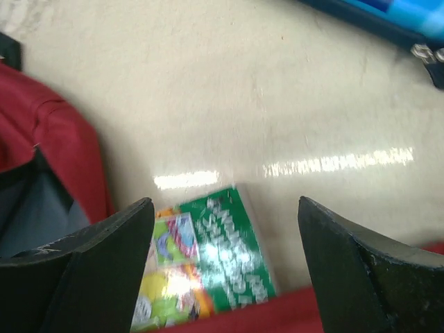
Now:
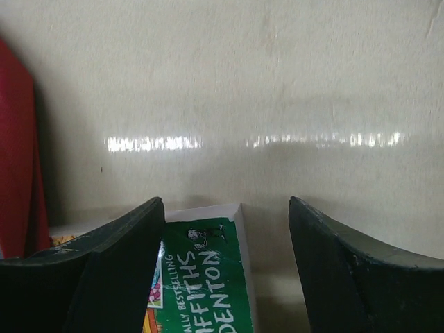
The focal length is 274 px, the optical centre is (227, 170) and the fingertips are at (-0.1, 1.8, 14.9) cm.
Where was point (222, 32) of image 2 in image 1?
[226, 96]
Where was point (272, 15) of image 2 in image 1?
[258, 82]
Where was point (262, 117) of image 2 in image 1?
[259, 150]
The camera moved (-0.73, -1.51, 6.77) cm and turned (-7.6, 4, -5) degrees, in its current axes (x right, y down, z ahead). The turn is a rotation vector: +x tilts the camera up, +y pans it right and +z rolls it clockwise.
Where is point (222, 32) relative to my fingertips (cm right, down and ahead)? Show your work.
In image 1: (226, 96)
Lens distortion: small
With the camera's turn undone = (226, 96) rotated by (7.6, -4, 5) degrees = (215, 55)
Shift in y = 55 − 32 = 23 px
Pixels from centre = 55 − 170 = -115 px
Depth = (focal length × move down − pixels from centre × move ahead) / shift = (274 × (-1.51) − (-115) × 6.77) / 23 = (-413.74 − (-778.55)) / 23 = 364.81 / 23 = 15.9 cm
Right of the camera = (x − centre x) × depth / focal length = (222 − 227) × 15.9 / 274 = -0.3 cm
Down from the camera = (y − centre y) × depth / focal length = (32 − 170) × 15.9 / 274 = -8.0 cm
From the fingertips = (right, down, depth) − fingertips = (-0.3, -8.0, 15.9) − (-0.1, 1.8, 14.9) = (-0.2, -9.8, 1.0) cm
Between the fingers? no
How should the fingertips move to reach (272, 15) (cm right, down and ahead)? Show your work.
In image 1: (258, 82)
Lens distortion: small
With the camera's turn undone = (258, 82) rotated by (7.6, -4, 5) degrees = (249, 43)
Shift in y = 43 − 15 = 28 px
Pixels from centre = 43 − 170 = -127 px
Depth = (focal length × move down − pixels from centre × move ahead) / shift = (274 × (-1.51) − (-127) × 6.77) / 28 = (-413.74 − (-859.79)) / 28 = 446.05 / 28 = 15.9 cm
Right of the camera = (x − centre x) × depth / focal length = (272 − 227) × 15.9 / 274 = 2.6 cm
Down from the camera = (y − centre y) × depth / focal length = (15 − 170) × 15.9 / 274 = -9.0 cm
From the fingertips = (right, down, depth) − fingertips = (2.6, -9.0, 15.9) − (-0.1, 1.8, 14.9) = (2.7, -10.8, 1.0) cm
Between the fingers? no
